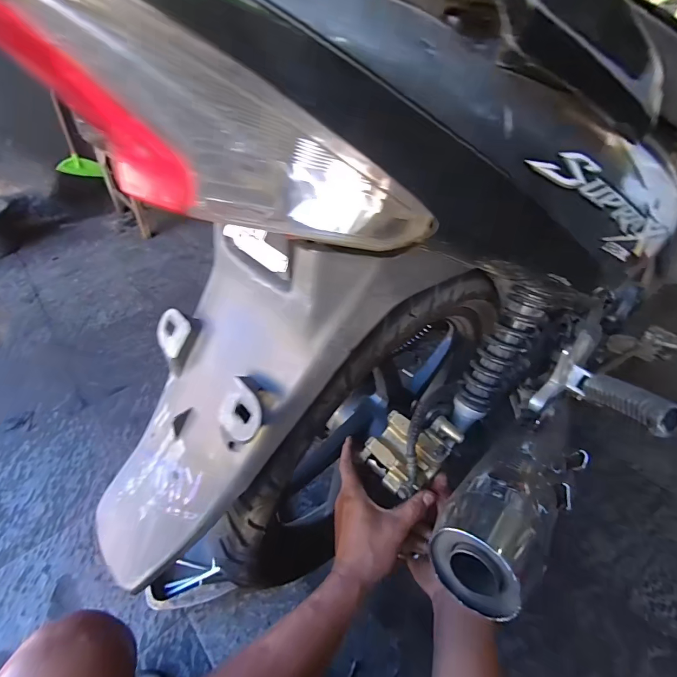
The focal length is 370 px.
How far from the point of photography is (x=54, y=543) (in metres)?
0.734

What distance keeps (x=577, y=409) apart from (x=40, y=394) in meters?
1.342

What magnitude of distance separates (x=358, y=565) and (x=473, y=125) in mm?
407

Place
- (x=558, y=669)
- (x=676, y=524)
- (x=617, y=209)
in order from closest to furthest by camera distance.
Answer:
(x=617, y=209)
(x=558, y=669)
(x=676, y=524)

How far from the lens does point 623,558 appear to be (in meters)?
0.736

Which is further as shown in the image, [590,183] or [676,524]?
[676,524]

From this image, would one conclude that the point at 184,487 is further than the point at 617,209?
Yes

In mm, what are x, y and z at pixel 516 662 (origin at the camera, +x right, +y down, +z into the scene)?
(277, 503, 615)

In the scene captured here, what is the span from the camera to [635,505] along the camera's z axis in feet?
2.632

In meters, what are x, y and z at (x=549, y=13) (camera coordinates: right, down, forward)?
(0.076, -0.117, 0.130)

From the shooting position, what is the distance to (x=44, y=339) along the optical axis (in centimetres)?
114.2

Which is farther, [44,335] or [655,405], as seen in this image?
[44,335]

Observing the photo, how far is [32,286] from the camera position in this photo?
1330mm

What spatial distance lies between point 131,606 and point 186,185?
0.802m

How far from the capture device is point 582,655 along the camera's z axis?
0.628 metres

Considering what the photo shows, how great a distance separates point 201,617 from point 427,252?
735 millimetres

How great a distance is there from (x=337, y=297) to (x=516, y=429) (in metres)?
0.396

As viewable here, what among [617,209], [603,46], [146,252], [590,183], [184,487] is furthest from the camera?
[146,252]

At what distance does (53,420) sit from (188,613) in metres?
0.597

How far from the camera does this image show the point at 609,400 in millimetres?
476

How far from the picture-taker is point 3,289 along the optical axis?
1313mm

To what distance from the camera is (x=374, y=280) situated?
232mm

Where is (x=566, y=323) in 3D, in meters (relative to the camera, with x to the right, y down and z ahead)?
(0.394, -0.028, 0.654)
